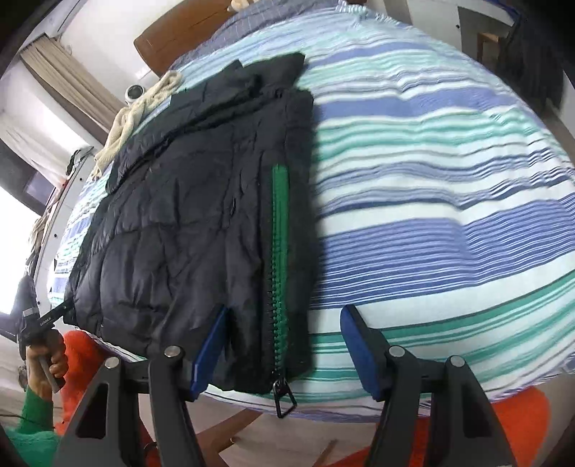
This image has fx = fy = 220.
Out of the spot at pixel x=261, y=134 and the spot at pixel x=325, y=356, which is closer in? Answer: The spot at pixel x=325, y=356.
Out of the green zipper at x=280, y=259 and the spot at pixel x=191, y=132, which is closer in? Answer: The green zipper at x=280, y=259.
Out of the spot at pixel x=379, y=103 and the spot at pixel x=382, y=330, which is closer in? Answer: The spot at pixel x=382, y=330.
Out of the spot at pixel x=459, y=211 and the spot at pixel x=220, y=171, which is closer in? Answer: The spot at pixel x=459, y=211.
For the log: distance between the green zipper at x=280, y=259 and the spot at pixel x=191, y=132? (Unit: mm) Answer: 262 mm.
